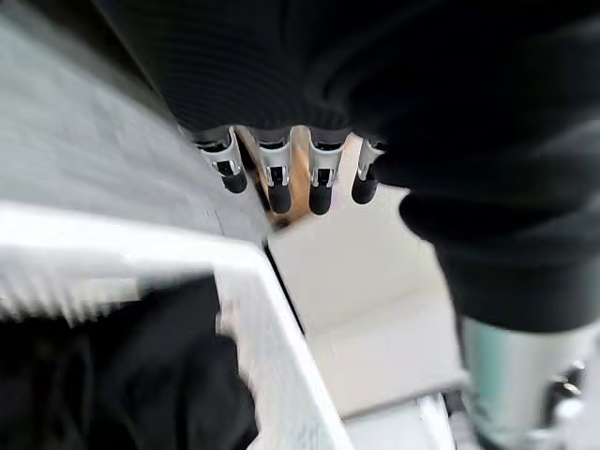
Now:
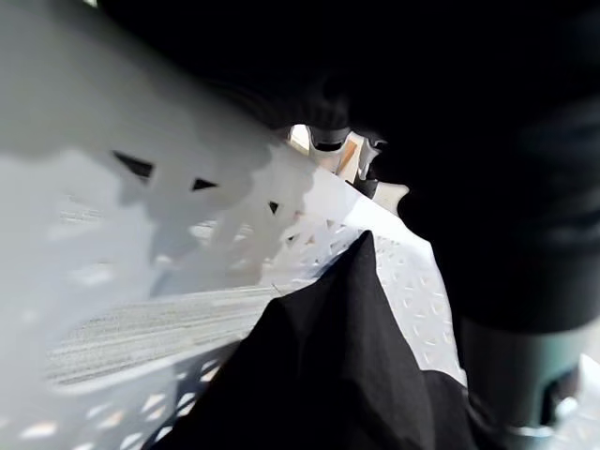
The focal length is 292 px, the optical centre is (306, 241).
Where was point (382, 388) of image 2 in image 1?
[179, 308]
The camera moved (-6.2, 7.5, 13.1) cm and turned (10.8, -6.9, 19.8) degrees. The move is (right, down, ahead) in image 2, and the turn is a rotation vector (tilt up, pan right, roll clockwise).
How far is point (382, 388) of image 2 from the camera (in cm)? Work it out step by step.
Same point in image 1: (179, 308)
Lens distortion: small
Corrected for the turn = (179, 308) rotated by (-10.8, 6.9, -19.8) degrees = (251, 400)
Shift in x = 251 - 382 = -131 px
Pixels from centre = 251 - 306 = -55 px
Depth = (focal length · move right - pixels from centre · move ahead) / shift = (292 · (-6.2) - (-55) · 13.1) / (-131) = (-1810.4 - (-720.5)) / (-131) = -1089.9 / (-131) = 8.3 cm
